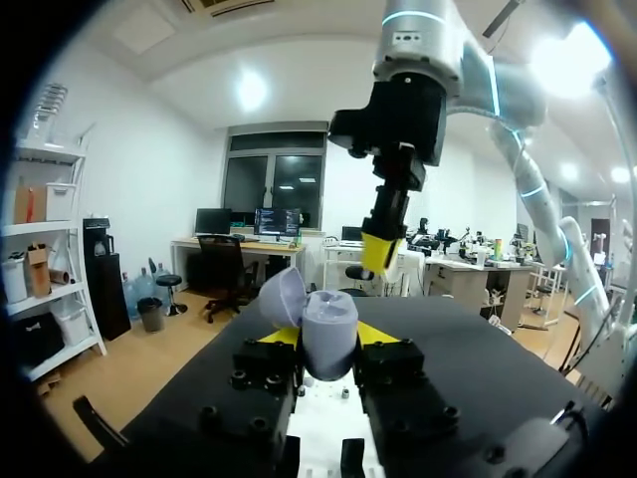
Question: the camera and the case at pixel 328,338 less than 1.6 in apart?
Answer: No.

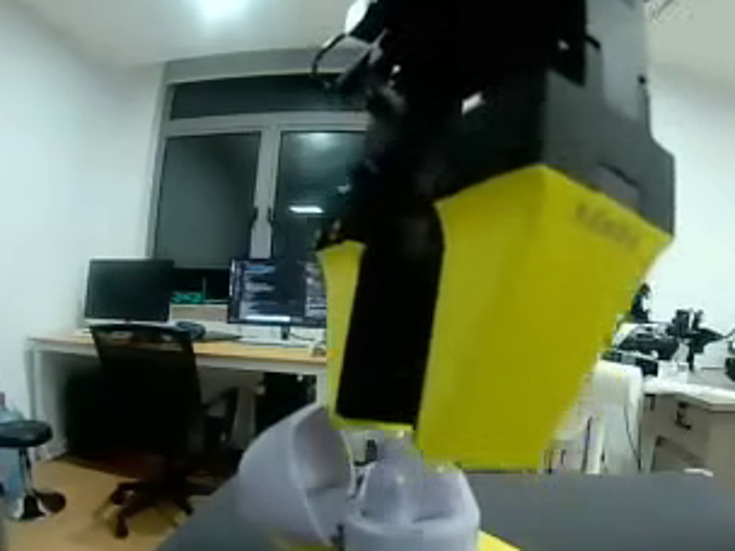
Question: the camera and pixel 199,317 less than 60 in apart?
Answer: No.

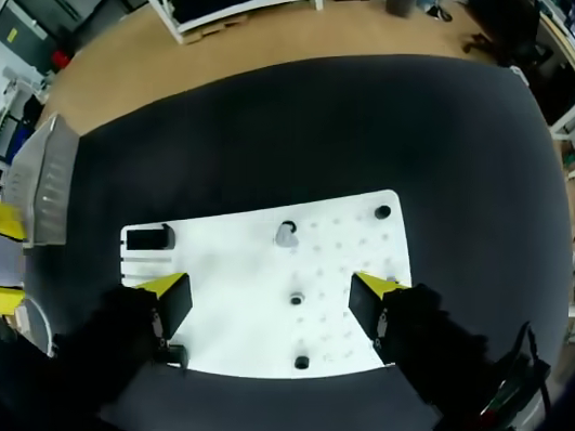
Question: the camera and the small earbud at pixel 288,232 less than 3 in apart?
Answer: No.

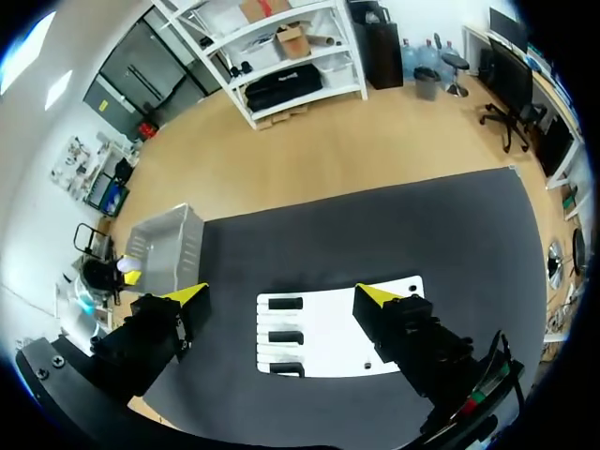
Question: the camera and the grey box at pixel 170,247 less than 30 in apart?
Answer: Yes.

